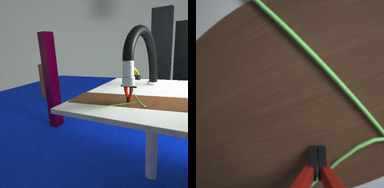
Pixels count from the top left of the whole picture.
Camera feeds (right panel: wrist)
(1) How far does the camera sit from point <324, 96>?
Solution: 10.4 cm
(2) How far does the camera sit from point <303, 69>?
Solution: 10.2 cm
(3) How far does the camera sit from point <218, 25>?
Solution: 10.3 cm
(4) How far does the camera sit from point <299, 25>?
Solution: 9.4 cm
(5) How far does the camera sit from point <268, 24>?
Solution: 9.7 cm
